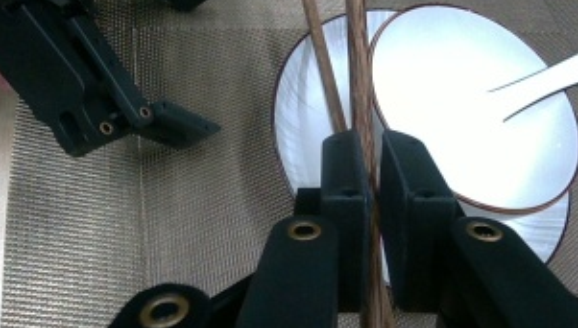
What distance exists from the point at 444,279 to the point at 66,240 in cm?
18.0

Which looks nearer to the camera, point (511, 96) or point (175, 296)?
point (175, 296)

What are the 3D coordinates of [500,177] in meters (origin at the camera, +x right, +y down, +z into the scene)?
(0.106, 0.007, 0.199)

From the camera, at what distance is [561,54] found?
1.083 feet

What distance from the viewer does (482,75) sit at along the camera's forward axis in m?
0.21

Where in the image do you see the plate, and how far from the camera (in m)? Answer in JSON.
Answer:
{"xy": [300, 133], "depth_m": 0.230}

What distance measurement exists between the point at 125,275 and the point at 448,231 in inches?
6.54

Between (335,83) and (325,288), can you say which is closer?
(325,288)

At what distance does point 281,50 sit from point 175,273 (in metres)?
0.15

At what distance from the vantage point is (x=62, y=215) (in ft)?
0.67

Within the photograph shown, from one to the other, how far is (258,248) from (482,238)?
157 mm

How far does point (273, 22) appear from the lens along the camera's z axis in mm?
278

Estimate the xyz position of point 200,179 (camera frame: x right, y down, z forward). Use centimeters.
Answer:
(-4.5, 0.8, 22.3)

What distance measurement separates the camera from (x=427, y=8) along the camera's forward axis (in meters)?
0.20

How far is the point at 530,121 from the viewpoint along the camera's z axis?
0.677ft

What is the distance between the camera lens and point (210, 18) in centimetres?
26.9

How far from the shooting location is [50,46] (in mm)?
152

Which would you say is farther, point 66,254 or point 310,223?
point 66,254
